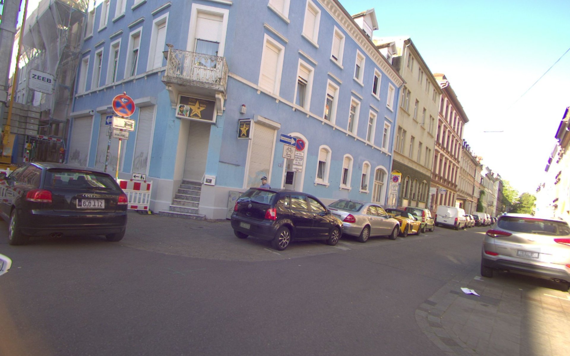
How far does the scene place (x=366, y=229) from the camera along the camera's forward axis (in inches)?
418

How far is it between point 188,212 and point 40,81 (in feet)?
44.6

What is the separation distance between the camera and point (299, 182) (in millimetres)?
14592

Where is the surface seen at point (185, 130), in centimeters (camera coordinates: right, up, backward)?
(-383, 204, -1108)

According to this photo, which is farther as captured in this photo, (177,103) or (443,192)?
(443,192)

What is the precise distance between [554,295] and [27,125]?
69.0 feet

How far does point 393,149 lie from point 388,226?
1293 centimetres

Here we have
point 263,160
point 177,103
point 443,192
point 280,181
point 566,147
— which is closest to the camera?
point 177,103

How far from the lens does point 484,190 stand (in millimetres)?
74309

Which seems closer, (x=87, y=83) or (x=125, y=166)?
(x=125, y=166)

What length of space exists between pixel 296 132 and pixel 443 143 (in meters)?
30.3

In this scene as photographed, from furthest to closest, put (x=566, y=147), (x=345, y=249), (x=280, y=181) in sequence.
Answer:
(x=566, y=147) → (x=280, y=181) → (x=345, y=249)

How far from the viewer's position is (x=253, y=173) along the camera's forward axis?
11959mm

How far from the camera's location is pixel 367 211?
10.9 meters

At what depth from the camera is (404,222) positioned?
1431cm

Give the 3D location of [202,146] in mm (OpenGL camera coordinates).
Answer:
(-3319, 1492, -11671)

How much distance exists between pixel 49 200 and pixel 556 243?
379 inches

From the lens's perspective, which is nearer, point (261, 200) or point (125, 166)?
point (261, 200)

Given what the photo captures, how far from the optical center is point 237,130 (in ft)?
36.3

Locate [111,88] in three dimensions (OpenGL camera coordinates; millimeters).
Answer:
(-8422, 4509, -14135)

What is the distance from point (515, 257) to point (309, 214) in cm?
476

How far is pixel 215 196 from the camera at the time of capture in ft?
34.5

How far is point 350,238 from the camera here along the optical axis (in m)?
11.6
